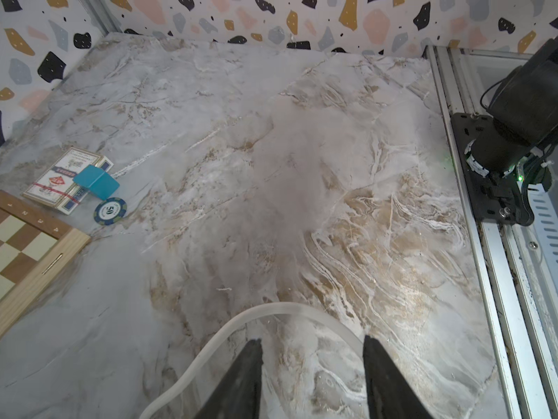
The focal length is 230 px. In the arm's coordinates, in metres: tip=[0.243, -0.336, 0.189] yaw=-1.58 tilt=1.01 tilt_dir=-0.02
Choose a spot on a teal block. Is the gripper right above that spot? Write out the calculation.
Teal block: pixel (91, 178)
Where the gripper would land: (311, 362)
Offset right in the image ≈ -0.289 m
Offset up in the image ≈ 0.195 m
Image right, in the arm's axes = (cos(yaw), sin(yaw)) = (cos(-1.58), sin(-1.58)) = (-0.009, -1.000)
Image up, in the arm's axes = (-sin(yaw), cos(yaw)) = (1.000, -0.009)
Move = offset right * image right + offset up * image up = -0.289 * (-0.009, -1.000) + 0.195 * (1.000, -0.009) = (0.198, 0.287) m
Target = tip + move = (0.243, -0.336) + (0.198, 0.287) = (0.441, -0.049) m
Length of the move = sqrt(0.198^2 + 0.287^2) = 0.349 m
Lined up (within 0.02 m)? 0.349 >= 0.02, so no
